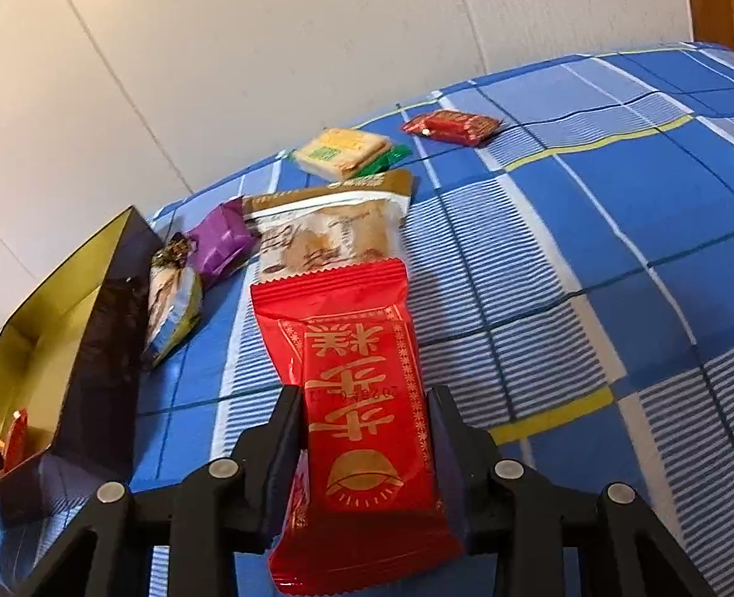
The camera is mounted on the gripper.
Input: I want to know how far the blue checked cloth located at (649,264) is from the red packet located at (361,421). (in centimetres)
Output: Just about 13.9 cm.
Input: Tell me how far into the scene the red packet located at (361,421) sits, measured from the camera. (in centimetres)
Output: Roughly 10.8 cm from the viewpoint.
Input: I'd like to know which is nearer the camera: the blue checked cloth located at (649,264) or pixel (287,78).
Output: The blue checked cloth located at (649,264) is the nearer one.
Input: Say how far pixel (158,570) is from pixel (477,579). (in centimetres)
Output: roughly 14.0 cm
